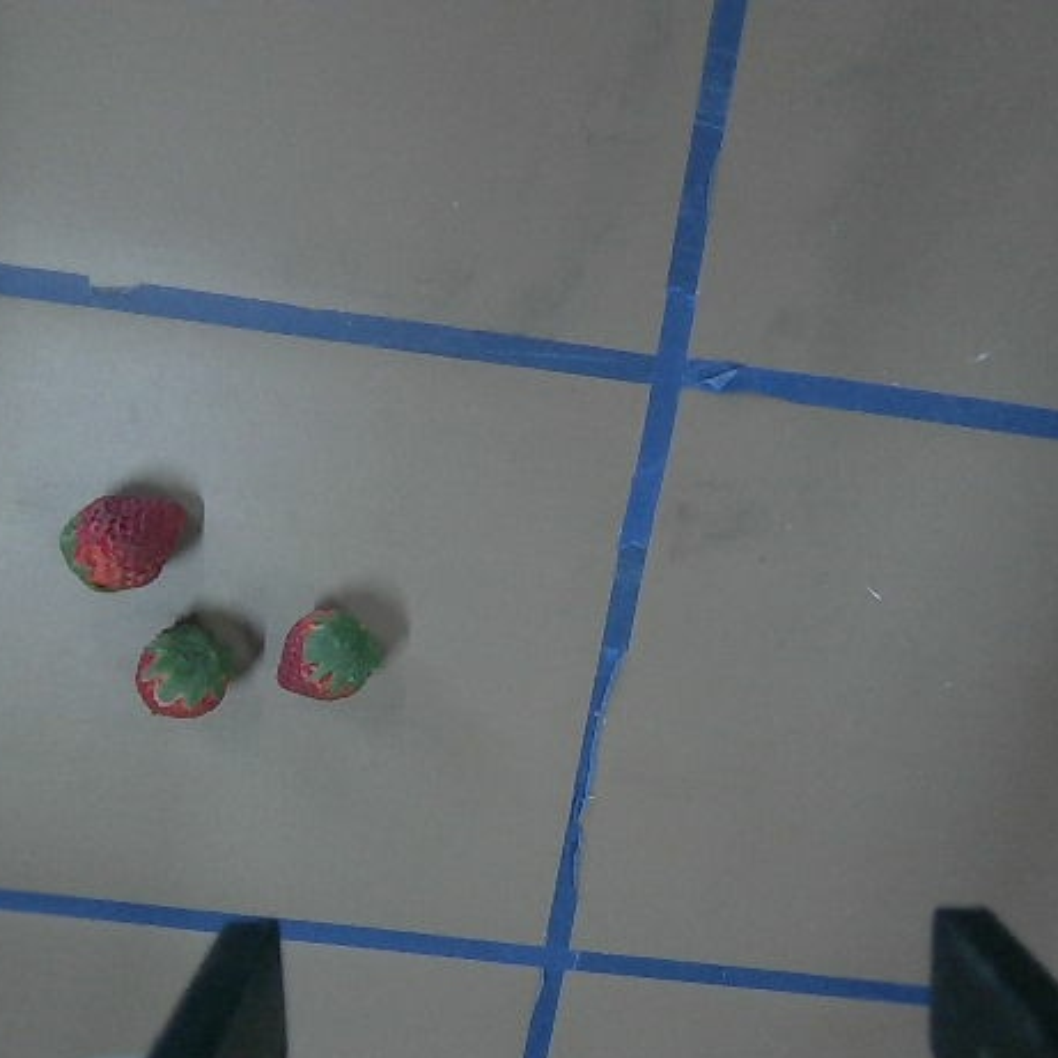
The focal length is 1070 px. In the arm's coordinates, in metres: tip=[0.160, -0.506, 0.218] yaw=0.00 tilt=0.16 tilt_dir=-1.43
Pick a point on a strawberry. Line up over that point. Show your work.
Strawberry: pixel (329, 652)
Going straight down, the gripper lands at: (545, 557)
Error right in the image ≈ -0.073 m
Error up in the image ≈ -0.023 m
Image right, in the arm's axes = (cos(yaw), sin(yaw)) = (cos(0.00), sin(0.00)) = (1.000, 0.000)
Image up, in the arm's axes = (-sin(yaw), cos(yaw)) = (0.000, 1.000)
Move = error right · image right + error up · image up = -0.073 · (1.000, 0.000) + (-0.023) · (0.000, 1.000) = (-0.073, -0.023) m
Goal = tip + move = (0.160, -0.506) + (-0.073, -0.023) = (0.087, -0.529) m
Distance to move = √((-0.073)² + (-0.023)²) = 0.077 m
Lined up before the move (within 0.02 m)? 0.077 ≥ 0.02, so no
